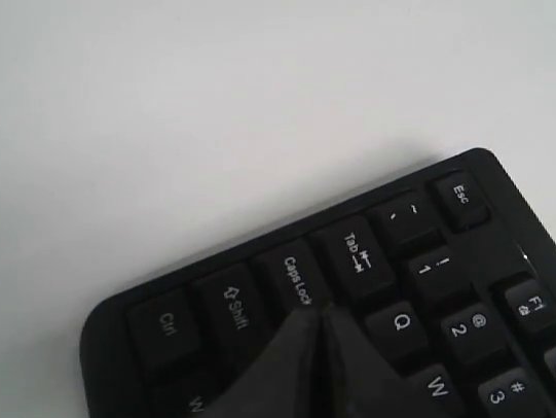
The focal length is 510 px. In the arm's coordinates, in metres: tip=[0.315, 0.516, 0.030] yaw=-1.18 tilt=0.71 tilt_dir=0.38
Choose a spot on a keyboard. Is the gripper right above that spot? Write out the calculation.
Keyboard: at (416, 248)
Spot straight below the gripper: (314, 379)
Error right in the picture ≈ 0.030 m
Error up in the picture ≈ 0.036 m
Picture right, in the arm's axes = (cos(yaw), sin(yaw)) = (cos(-1.18), sin(-1.18)) = (0.381, -0.925)
Picture up, in the arm's axes = (-sin(yaw), cos(yaw)) = (0.925, 0.381)
Move = error right · picture right + error up · picture up = 0.030 · (0.381, -0.925) + 0.036 · (0.925, 0.381) = (0.045, -0.014) m
Target = tip + move = (0.315, 0.516) + (0.045, -0.014) = (0.360, 0.502) m
Length of the move = √(0.045² + (-0.014)²) = 0.047 m
Lined up (within 0.02 m)? 0.047 ≥ 0.02, so no
